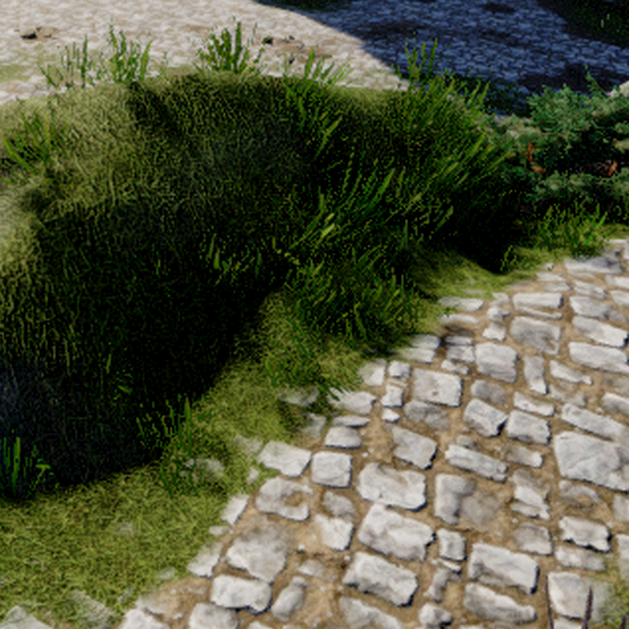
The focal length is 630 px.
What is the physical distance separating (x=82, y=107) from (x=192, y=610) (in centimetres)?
439

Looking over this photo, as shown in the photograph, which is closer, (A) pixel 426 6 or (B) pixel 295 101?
(B) pixel 295 101

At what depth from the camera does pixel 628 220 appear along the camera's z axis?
25.9ft

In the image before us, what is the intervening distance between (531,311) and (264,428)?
2586 millimetres

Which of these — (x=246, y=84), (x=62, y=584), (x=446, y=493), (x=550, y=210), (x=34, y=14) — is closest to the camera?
(x=62, y=584)

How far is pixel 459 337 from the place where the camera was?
5334 millimetres

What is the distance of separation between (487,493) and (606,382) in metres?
1.49

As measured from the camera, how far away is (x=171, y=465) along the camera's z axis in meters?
4.22

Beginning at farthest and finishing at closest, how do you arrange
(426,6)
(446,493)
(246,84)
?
1. (426,6)
2. (246,84)
3. (446,493)

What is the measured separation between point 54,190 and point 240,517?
9.69 feet

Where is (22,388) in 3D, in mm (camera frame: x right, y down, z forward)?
(-1993, 507, 4010)

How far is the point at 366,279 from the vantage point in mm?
5915

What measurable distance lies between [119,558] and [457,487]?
86.0 inches

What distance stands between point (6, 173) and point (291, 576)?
4.01 metres

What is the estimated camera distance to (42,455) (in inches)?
156

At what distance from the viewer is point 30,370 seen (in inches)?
160

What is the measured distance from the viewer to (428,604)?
3560 millimetres

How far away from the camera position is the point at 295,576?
3598 millimetres

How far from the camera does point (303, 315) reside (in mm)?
5022

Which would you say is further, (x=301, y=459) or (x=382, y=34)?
(x=382, y=34)

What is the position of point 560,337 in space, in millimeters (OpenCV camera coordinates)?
(1875, 219, 5429)

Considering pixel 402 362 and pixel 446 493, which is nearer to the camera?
pixel 446 493

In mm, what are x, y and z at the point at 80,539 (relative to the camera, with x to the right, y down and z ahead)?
(-1477, 1421, 3682)
